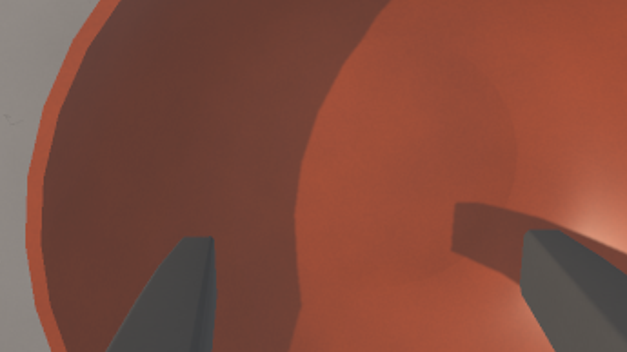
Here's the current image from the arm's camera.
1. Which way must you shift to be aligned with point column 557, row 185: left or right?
Right
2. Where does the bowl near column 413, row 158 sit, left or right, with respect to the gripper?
Right
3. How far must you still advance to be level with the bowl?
0.06 m
